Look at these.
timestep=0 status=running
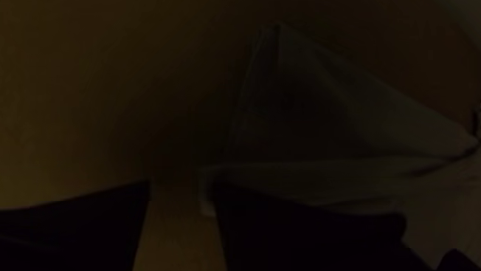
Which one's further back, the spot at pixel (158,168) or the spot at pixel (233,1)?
The spot at pixel (233,1)

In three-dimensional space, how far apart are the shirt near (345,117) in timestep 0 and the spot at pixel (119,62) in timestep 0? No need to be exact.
~6 inches

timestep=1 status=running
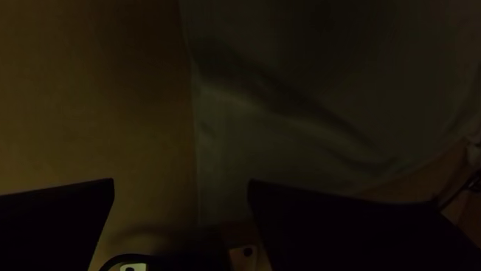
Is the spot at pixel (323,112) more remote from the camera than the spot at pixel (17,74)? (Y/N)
Y

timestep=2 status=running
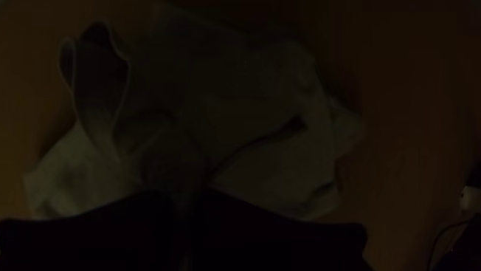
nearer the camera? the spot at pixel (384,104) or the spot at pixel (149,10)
The spot at pixel (149,10)

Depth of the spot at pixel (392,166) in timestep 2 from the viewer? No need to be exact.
~12 inches

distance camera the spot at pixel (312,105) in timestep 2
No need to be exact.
~9 inches

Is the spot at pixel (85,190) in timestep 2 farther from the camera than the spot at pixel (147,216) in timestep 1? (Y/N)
Y

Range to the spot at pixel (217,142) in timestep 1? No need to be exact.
~6 inches

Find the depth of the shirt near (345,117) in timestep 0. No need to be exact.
~7 inches

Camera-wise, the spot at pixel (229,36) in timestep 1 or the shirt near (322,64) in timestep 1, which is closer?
The spot at pixel (229,36) in timestep 1

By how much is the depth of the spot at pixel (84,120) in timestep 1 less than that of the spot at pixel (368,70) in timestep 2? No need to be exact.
6 inches

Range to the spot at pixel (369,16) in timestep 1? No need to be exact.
~6 inches

